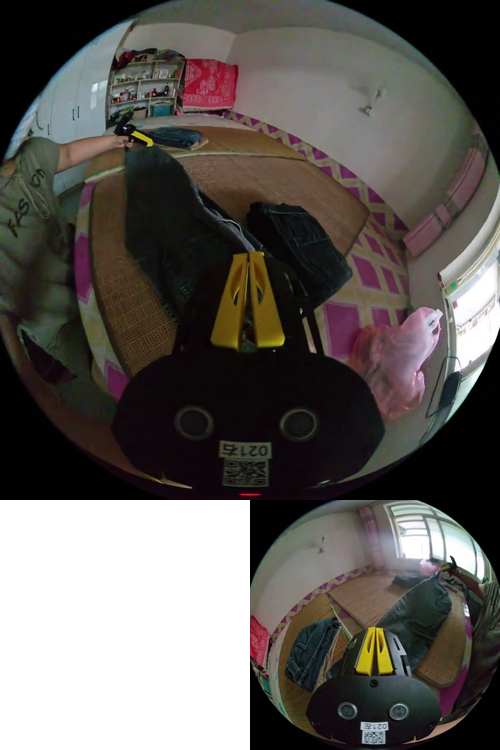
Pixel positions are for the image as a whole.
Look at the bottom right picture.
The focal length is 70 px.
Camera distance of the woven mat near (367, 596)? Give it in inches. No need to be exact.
29in, roughly.
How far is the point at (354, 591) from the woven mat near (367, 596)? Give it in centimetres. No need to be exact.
Estimated: 34cm.
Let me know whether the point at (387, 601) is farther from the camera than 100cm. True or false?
false
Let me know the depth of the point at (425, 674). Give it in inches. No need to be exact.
9in or so.
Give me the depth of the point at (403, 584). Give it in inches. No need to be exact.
Approximately 29in.
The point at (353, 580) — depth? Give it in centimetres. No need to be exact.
The depth is 148cm.
